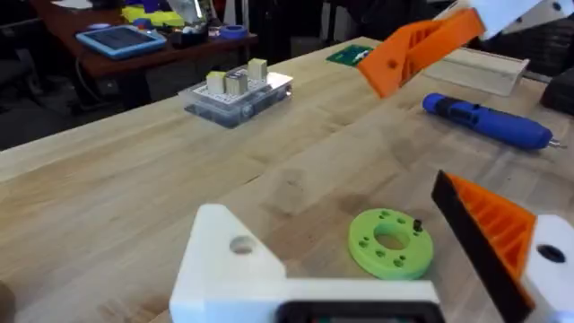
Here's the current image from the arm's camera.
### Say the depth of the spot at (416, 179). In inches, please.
18.0

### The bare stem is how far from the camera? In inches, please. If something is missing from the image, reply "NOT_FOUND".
NOT_FOUND

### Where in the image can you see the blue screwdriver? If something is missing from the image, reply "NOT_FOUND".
(489, 121)

